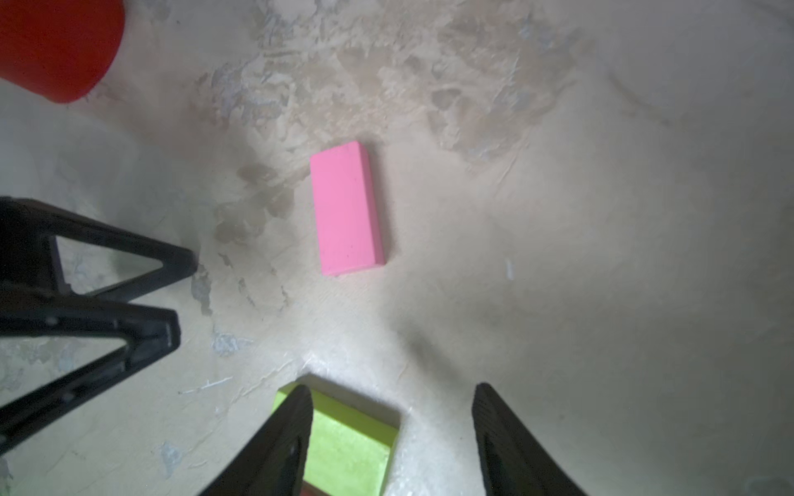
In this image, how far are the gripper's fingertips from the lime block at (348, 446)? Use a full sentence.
The lime block at (348, 446) sits 48 mm from the gripper's fingertips.
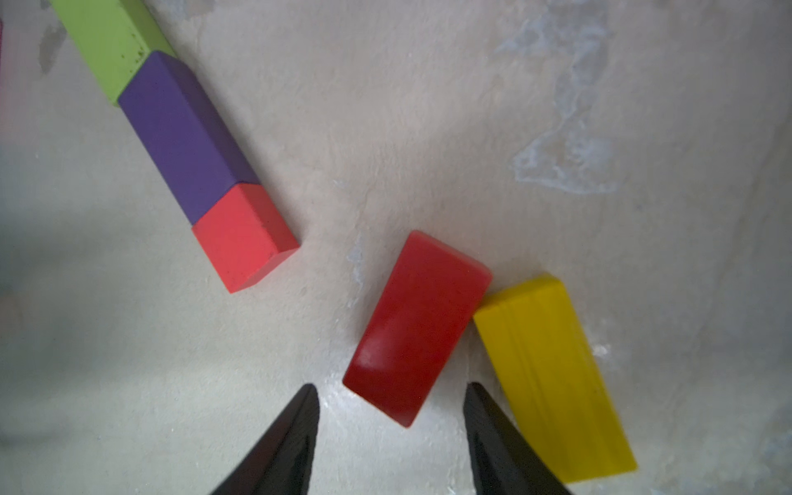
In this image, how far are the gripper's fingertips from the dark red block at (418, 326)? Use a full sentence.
The dark red block at (418, 326) sits 26 mm from the gripper's fingertips.
